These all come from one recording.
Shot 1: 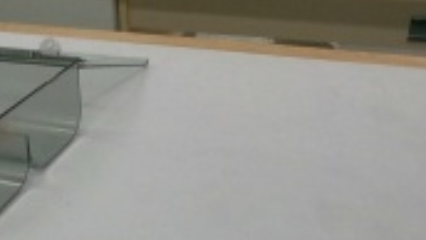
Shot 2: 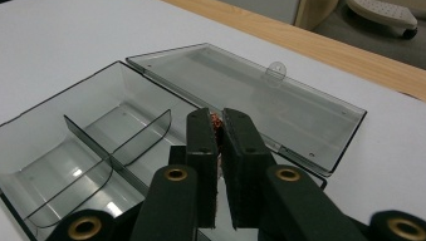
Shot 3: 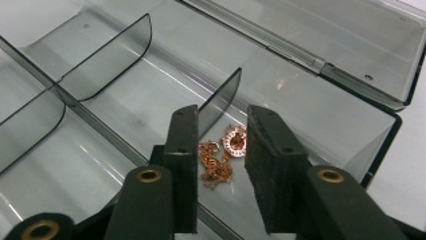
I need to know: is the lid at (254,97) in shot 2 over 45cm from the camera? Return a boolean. False
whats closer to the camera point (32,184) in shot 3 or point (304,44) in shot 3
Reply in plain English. point (32,184) in shot 3
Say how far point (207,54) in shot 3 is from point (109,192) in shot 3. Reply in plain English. Best guess: 8.2cm.
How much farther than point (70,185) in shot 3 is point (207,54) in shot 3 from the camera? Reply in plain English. 2.6cm behind.
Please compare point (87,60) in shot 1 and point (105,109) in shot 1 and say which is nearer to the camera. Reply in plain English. Pretty sure it's point (105,109) in shot 1.
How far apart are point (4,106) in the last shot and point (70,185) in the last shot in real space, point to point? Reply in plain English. approx 6.1cm
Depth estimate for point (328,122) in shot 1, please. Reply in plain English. It's roughly 34.3cm from the lens.
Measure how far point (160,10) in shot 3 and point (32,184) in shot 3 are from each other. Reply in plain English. Approximately 10.1cm.
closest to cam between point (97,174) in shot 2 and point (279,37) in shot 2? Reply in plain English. Point (97,174) in shot 2, by the look of it.
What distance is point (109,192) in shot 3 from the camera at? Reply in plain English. It's roughly 12.5cm from the lens.
